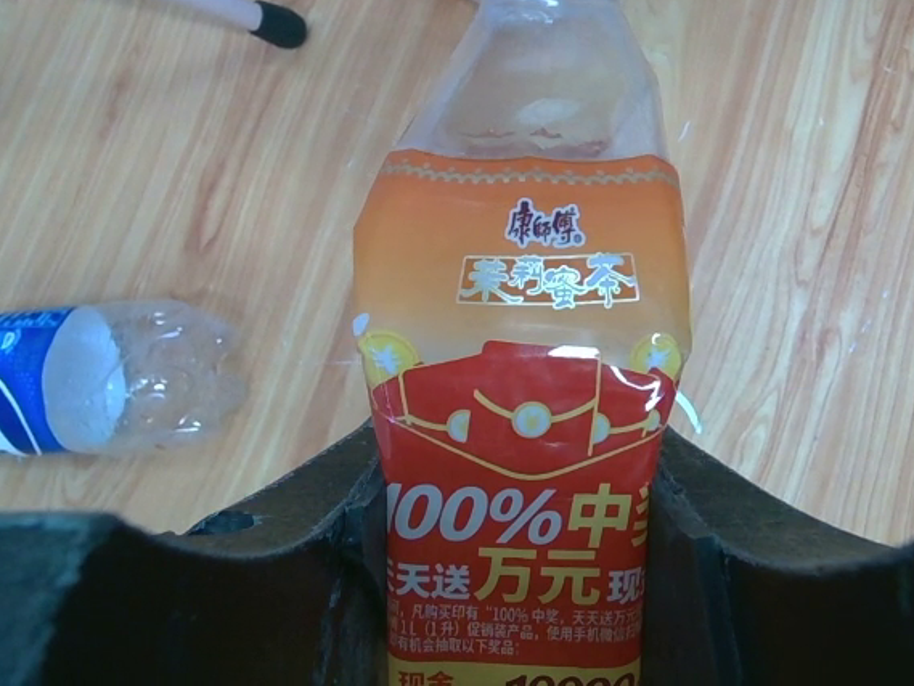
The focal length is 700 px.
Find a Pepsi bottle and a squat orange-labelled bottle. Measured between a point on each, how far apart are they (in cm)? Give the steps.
Pepsi bottle: at (81, 379), depth ≈ 28.8 cm
Squat orange-labelled bottle: at (521, 264), depth ≈ 9.1 cm
Offset in the image plane ≈ 18.9 cm
Depth offset = 28.8 − 9.1 = 19.7 cm
Straight-line distance = √(offset in the image plane² + depth offset²) = √(18.9² + 19.7²) = 27.3 cm
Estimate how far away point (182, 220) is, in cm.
35.5
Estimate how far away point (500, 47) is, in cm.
11.1
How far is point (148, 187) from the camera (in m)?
0.361
